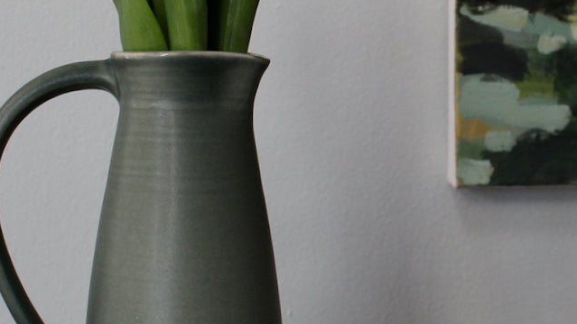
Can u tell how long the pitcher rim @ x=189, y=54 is 7.6 cm
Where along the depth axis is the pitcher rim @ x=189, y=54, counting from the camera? 76.0 cm
